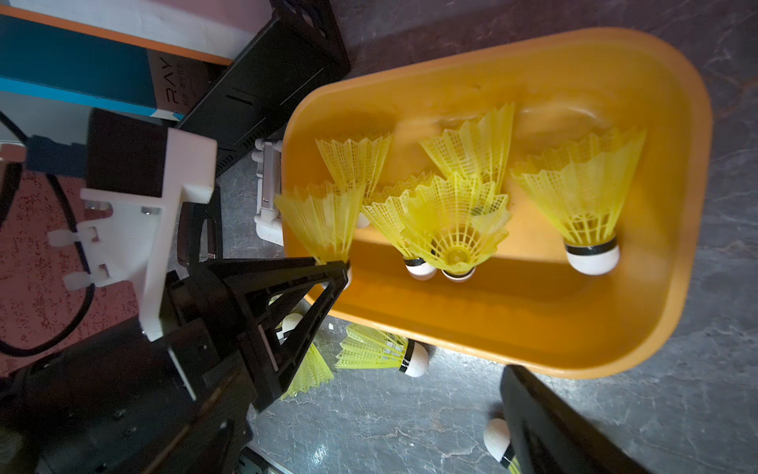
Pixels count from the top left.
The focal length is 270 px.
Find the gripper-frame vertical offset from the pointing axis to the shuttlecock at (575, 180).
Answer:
For the arm to point straight at the shuttlecock at (575, 180), its up/down shift in gripper coordinates is 4.8 cm up.
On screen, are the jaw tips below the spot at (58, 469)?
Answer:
No.
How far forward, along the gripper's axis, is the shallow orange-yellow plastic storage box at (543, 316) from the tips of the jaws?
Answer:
Roughly 8.0 cm ahead of the tips.
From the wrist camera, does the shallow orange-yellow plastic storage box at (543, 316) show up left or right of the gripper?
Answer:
Right, no doubt.
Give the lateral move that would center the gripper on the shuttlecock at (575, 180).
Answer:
Around 10.4 cm to the right.
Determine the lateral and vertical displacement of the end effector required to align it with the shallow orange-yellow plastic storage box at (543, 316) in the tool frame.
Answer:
Move the gripper 11.7 cm to the right and 4.5 cm down.
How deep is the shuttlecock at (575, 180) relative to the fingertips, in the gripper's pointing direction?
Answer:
Roughly 7.4 cm ahead of the tips.
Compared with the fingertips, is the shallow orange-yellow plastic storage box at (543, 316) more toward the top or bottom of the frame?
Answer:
The shallow orange-yellow plastic storage box at (543, 316) is closer to the top edge than the fingertips.
